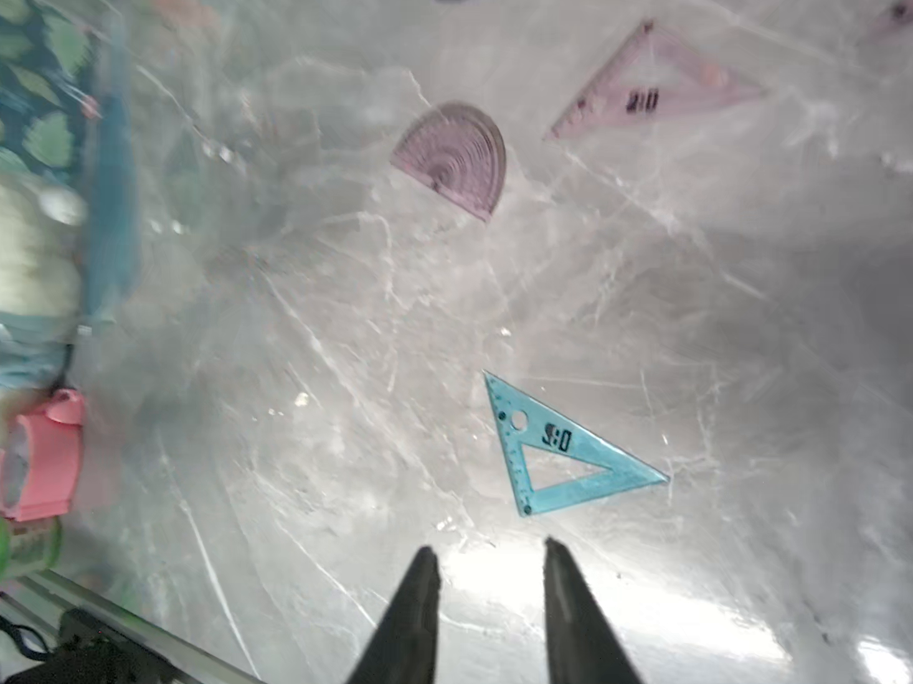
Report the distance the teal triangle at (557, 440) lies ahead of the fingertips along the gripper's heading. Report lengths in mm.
115 mm

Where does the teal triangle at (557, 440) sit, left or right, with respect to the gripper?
right

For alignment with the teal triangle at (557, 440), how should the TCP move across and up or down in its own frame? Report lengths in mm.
right by 41 mm / down by 63 mm

